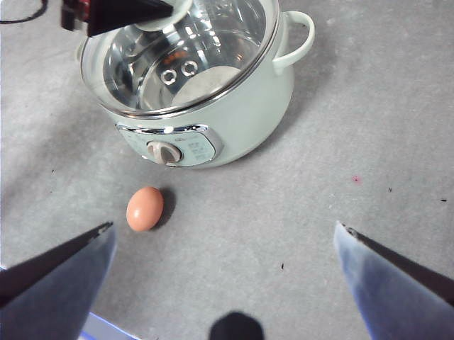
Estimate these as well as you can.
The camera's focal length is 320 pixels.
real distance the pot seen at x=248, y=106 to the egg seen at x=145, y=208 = 178 mm
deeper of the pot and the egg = The egg
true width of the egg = 43 mm
